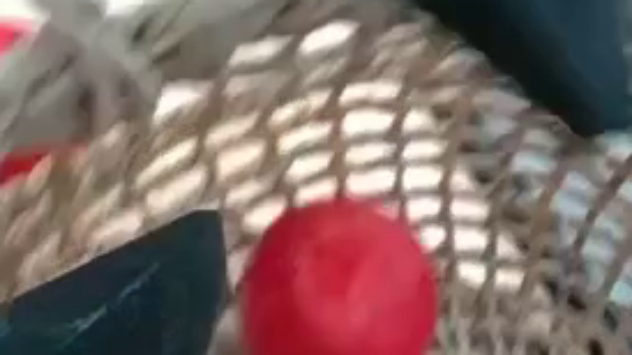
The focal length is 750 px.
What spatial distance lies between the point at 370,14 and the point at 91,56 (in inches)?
2.80

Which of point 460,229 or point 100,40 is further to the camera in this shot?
point 460,229

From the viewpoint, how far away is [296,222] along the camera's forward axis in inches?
11.24

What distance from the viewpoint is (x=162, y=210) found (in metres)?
0.281

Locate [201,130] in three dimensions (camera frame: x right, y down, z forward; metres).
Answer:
(-0.037, -0.016, 0.258)

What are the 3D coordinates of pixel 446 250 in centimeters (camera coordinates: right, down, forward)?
(6.6, 3.6, 37.5)

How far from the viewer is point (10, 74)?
144 mm

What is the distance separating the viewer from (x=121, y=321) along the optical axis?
83 millimetres

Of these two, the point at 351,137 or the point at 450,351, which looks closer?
the point at 351,137

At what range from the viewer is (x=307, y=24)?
179 mm

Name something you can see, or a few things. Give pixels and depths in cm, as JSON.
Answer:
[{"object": "red apple", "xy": [340, 296], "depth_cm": 27.3}]

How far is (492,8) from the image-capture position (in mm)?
105

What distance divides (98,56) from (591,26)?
0.095m

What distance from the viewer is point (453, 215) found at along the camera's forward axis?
1.185 feet

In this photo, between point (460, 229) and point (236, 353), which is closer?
point (236, 353)

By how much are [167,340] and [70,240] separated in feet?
0.550

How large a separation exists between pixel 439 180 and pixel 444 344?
0.259 ft

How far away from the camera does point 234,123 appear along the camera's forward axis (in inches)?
10.35
